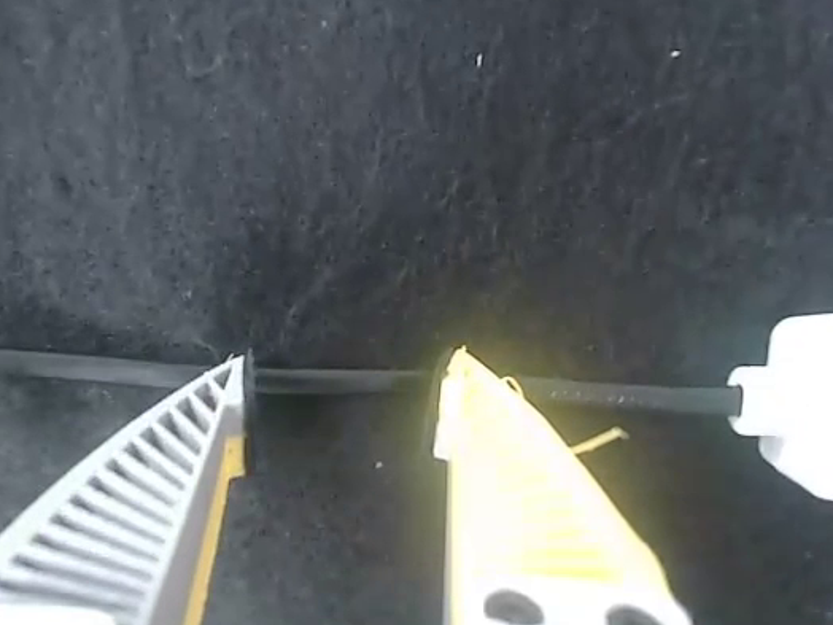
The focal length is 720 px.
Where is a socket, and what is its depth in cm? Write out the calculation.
Position in the image: (805, 398)
Edge pixels: (789, 317), (789, 479)
Size in the image = 479 - 317 = 162 px
True size ≈ 2.7 cm
Depth = focal length * true size / size in the image = 720 * 2.7 / 162 = 12.0 cm
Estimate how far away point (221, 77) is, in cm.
11.6
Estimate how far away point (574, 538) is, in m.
0.085
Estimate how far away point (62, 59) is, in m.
0.114
